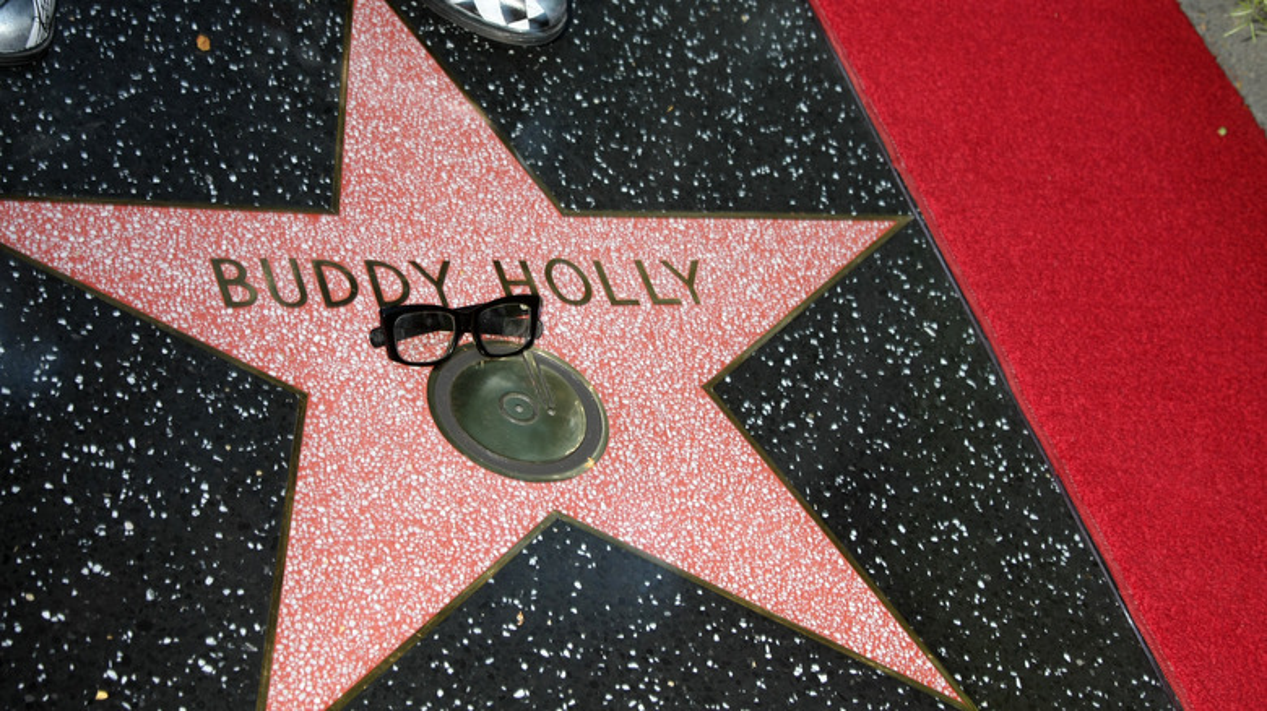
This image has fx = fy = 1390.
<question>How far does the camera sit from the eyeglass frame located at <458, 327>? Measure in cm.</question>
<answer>About 114.9 cm.</answer>
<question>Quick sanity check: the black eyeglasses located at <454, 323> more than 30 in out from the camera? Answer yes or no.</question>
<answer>Yes.</answer>
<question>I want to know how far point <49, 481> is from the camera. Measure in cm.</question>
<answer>About 103.9 cm.</answer>
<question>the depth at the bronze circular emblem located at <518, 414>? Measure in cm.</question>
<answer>About 115.6 cm.</answer>
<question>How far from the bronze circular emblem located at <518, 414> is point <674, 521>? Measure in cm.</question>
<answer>About 15.7 cm.</answer>
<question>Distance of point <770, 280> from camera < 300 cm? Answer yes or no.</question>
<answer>Yes.</answer>
